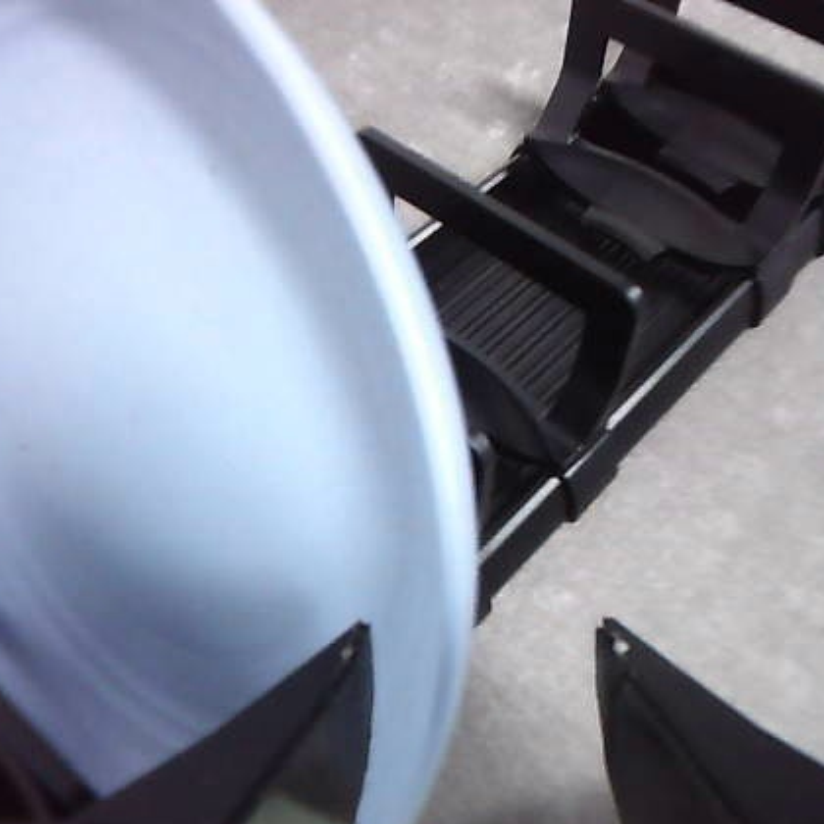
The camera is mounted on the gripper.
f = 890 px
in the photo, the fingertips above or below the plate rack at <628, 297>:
Below.
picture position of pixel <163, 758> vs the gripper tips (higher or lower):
Lower.
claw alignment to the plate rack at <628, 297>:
Right: 3.8cm; up: 3.3cm.
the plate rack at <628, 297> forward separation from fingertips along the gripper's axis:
12.1cm.
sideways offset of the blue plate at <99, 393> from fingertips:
Left: 8.2cm.
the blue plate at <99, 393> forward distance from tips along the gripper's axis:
6.8cm.
